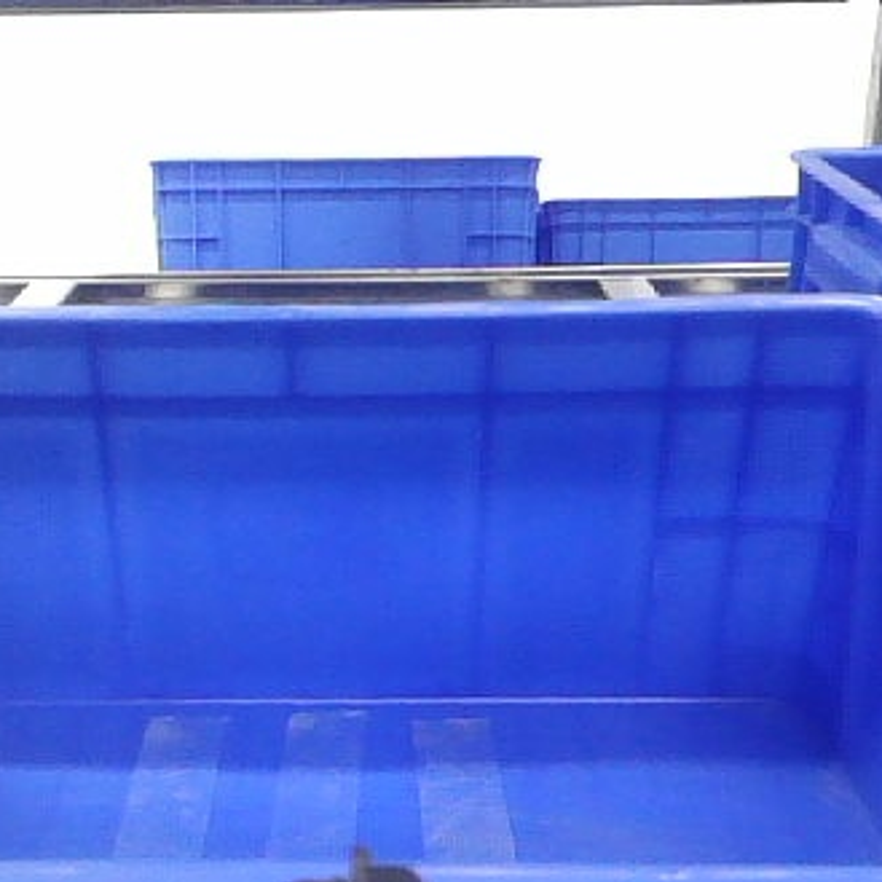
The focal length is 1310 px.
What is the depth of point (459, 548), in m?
0.474
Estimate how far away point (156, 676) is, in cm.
50.2
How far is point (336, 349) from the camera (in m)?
0.443
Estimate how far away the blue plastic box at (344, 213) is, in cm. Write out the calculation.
Actual size: about 36.9 cm
Edges: (157, 216), (535, 211)
Apparent size = sqrt((535 - 157)^2 + (216 - 211)^2) = 378 px
Distance from the camera = focal length * actual size / apparent size = 1310 * 36.9 / 378 = 127.9 cm
